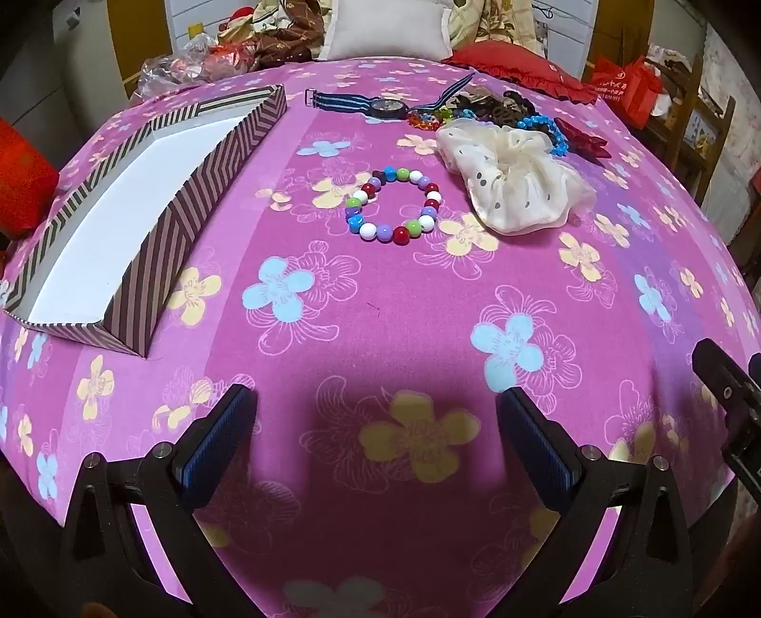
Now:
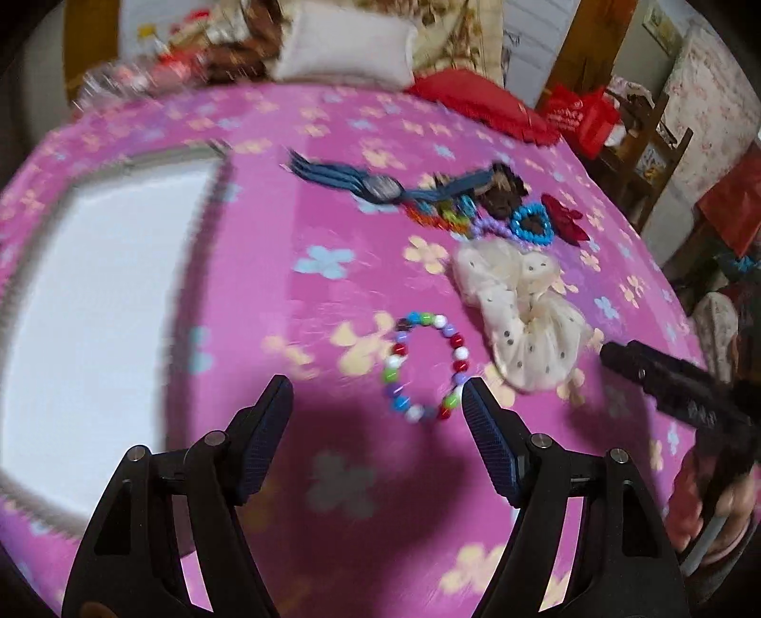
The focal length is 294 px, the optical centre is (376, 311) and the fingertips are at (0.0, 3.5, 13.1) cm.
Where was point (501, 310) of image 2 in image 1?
[472, 158]
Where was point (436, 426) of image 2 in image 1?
[393, 247]
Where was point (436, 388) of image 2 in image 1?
[403, 220]
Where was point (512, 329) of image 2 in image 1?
[485, 172]
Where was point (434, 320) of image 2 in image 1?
[410, 175]
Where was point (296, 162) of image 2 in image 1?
[316, 97]
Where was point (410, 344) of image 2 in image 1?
[383, 190]
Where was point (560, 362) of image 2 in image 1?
[547, 203]
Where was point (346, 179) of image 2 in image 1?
[357, 104]
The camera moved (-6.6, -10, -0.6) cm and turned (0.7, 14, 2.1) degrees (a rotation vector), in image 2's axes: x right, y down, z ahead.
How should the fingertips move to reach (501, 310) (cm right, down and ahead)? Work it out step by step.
In image 1: (472, 158)
Lens distortion: too large to triangulate
Estimated depth ≈ 18.5 cm
Right of the camera ≈ 8.4 cm
Down from the camera ≈ 0.0 cm
Offset = (right, down, depth) - fingertips = (8.4, 0.0, 18.5) - (0.0, 3.5, 13.1) = (8.4, -3.5, 5.4) cm
Would closing now pinch that exact spot? no
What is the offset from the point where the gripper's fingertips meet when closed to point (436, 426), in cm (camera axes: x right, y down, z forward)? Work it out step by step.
In image 1: (393, 247)
Lens distortion: small
With the camera's turn undone = (393, 247) rotated by (-0.7, -14, -2.1) degrees = (318, 250)
Disparity in y = 250 - 426 = -176 px
Pixels from centre = 250 - 311 = -61 px
Depth = (focal length × move down - pixels from centre × move ahead) / disparity = (294 × (-10) - (-61) × (-0.6)) / (-176) = (-2940 - 36.6) / (-176) = -2976.6 / (-176) = 16.9 cm
Right of the camera ≈ 3.7 cm
Down from the camera ≈ 7.1 cm
Offset = (right, down, depth) - fingertips = (3.7, 7.1, 16.9) - (0.0, 3.5, 13.1) = (3.7, 3.6, 3.8) cm
Would closing now pinch that exact spot? no
